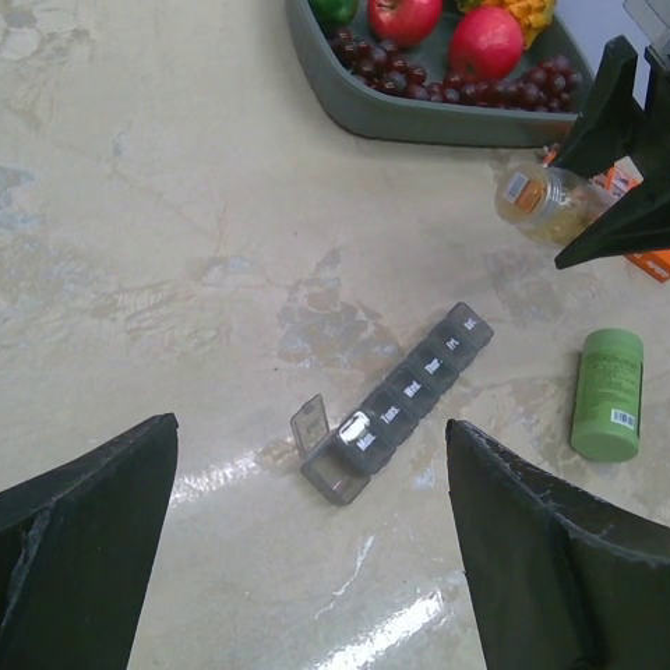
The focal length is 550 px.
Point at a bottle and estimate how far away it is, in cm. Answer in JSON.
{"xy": [605, 436], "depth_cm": 42.1}
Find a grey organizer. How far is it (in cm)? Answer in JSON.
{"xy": [376, 115], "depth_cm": 48.8}
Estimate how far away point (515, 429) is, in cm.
44.3
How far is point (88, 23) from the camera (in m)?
0.47
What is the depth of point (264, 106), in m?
0.50
